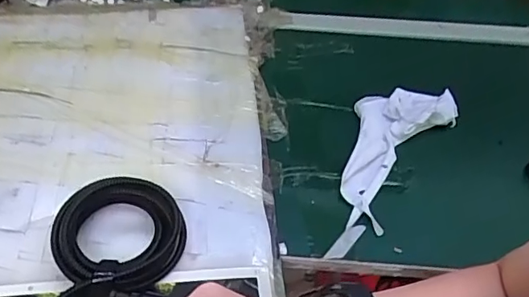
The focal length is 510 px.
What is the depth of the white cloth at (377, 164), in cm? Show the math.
Endpoints: (375, 96), (341, 258)
Real size ~ 19.3 cm
Size in the image = sqrt((375 - 341)**2 + (258 - 96)**2) = 166 px
Depth = focal length * real size / size in the image = 510 * 19.3 / 166 = 59.3 cm
